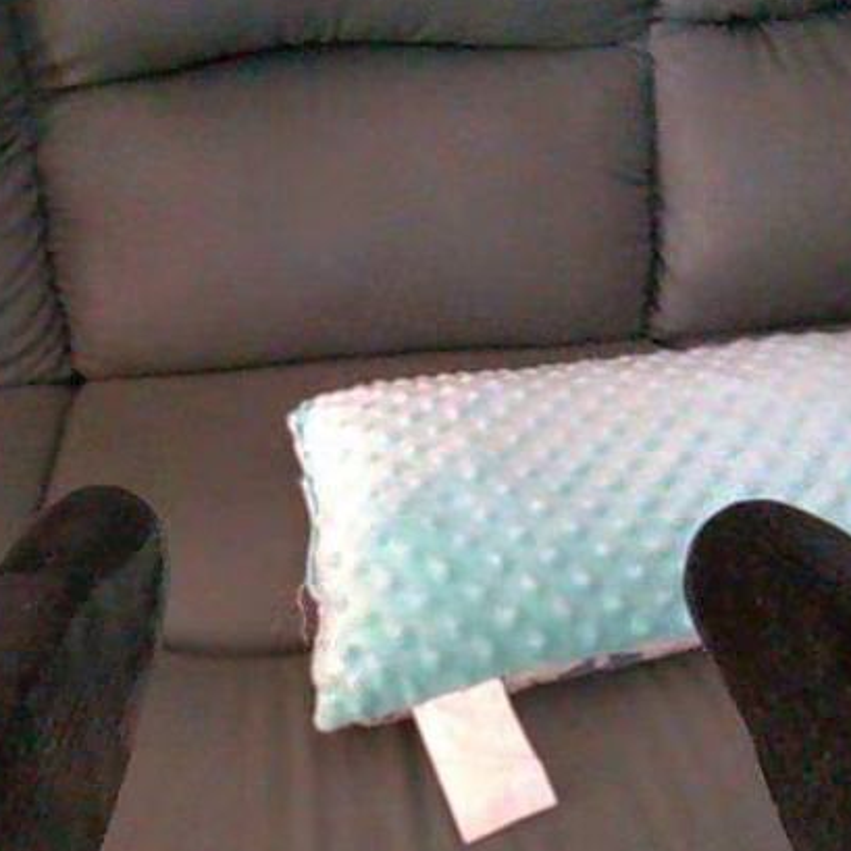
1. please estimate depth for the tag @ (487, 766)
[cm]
About 40.1 cm from the camera.
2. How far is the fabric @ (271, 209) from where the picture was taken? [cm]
Roughly 68.8 cm from the viewpoint.
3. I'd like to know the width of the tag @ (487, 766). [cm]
4.6 cm
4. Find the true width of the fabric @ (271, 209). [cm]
Probably around 24.7 cm.
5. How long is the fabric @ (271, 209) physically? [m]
Estimated 0.514 m.
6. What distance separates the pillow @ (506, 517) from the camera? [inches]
The pillow @ (506, 517) sits about 17.0 in away.
